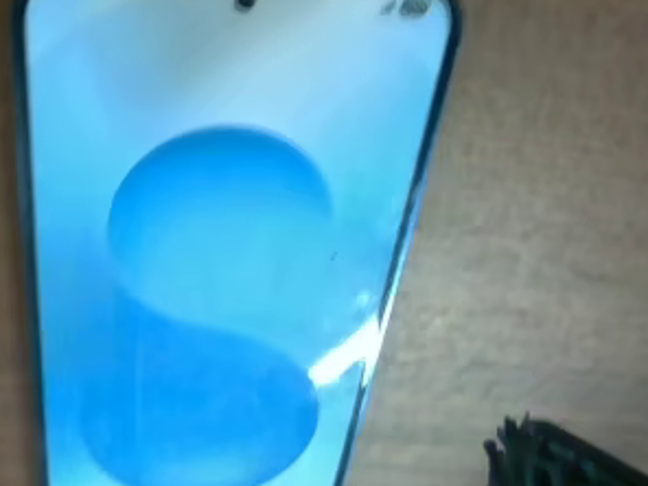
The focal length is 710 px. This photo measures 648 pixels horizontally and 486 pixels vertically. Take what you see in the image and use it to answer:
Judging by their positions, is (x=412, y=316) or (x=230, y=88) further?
(x=412, y=316)

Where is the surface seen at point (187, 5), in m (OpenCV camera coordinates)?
(-0.023, -0.039, 0.114)

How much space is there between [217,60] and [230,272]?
4.5 centimetres

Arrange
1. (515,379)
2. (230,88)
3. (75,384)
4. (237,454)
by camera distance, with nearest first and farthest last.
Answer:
(230,88)
(75,384)
(237,454)
(515,379)

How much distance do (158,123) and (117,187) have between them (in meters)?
0.015

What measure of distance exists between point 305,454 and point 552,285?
0.236 ft

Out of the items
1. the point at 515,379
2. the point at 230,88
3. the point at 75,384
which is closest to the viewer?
the point at 230,88

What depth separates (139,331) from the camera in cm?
14.9

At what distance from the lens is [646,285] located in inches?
7.48

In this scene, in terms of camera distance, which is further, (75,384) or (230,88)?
(75,384)

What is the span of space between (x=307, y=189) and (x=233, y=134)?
1.9 centimetres

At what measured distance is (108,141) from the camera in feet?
0.407

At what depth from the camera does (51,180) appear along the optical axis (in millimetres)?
126

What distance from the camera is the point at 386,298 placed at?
16.0cm

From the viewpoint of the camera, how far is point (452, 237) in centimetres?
16.7

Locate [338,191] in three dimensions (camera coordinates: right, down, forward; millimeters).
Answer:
(2, -10, 141)

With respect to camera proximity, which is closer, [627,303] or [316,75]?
[316,75]

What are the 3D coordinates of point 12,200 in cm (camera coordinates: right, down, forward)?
(-6.2, -0.8, 13.3)

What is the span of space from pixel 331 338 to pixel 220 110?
61mm

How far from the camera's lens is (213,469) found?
0.582ft

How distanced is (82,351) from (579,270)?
11.7cm

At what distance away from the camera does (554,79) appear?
0.498 ft

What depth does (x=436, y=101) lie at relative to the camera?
5.35 inches
